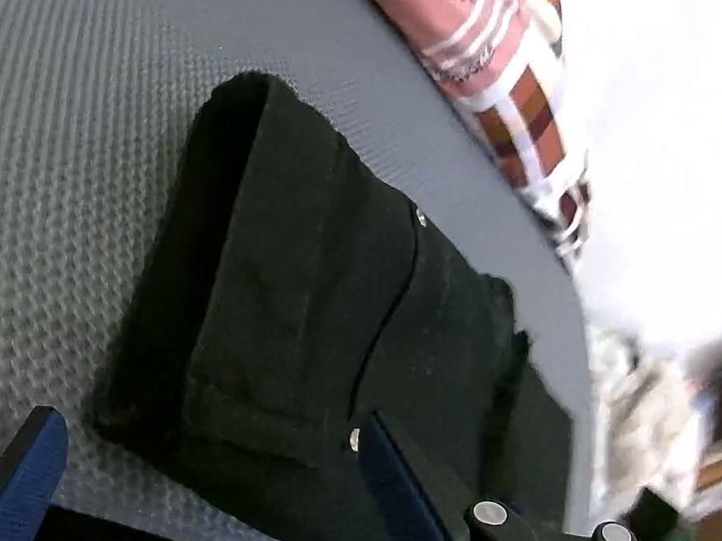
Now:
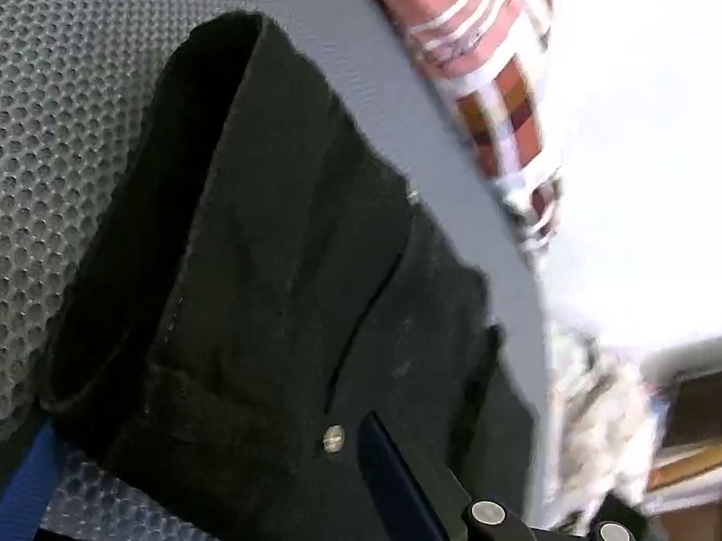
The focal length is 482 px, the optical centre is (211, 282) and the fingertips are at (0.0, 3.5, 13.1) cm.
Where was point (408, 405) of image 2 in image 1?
[433, 411]
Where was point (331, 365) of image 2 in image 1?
[352, 376]
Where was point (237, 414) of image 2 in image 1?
[263, 420]
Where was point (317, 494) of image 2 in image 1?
[341, 490]
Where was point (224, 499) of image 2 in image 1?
[257, 493]
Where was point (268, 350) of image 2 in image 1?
[289, 364]
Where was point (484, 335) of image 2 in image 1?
[510, 342]
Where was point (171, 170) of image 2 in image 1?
[205, 215]
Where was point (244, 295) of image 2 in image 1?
[264, 318]
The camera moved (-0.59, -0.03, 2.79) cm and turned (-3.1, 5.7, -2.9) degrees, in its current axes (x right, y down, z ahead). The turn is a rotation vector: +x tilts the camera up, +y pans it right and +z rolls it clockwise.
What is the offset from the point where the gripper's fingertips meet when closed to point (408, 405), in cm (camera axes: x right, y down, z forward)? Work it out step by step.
Same point in image 1: (433, 411)
Lens distortion: too large to triangulate
Depth: about 21.9 cm
Right of the camera: about 9.8 cm
Down from the camera: about 6.1 cm
From the fingertips = (right, down, depth) - fingertips = (9.8, 6.1, 21.9) - (0.0, 3.5, 13.1) = (9.8, 2.6, 8.8) cm
If I closed now, would that point be between the fingertips? no
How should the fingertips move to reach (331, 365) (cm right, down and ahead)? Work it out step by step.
Same point in image 1: (352, 376)
Lens distortion: too large to triangulate
Depth: about 16.2 cm
Right of the camera: about 4.2 cm
Down from the camera: about 2.9 cm
From the fingertips = (right, down, depth) - fingertips = (4.2, 2.9, 16.2) - (0.0, 3.5, 13.1) = (4.2, -0.6, 3.1) cm
If I closed now, would that point be between the fingertips? no
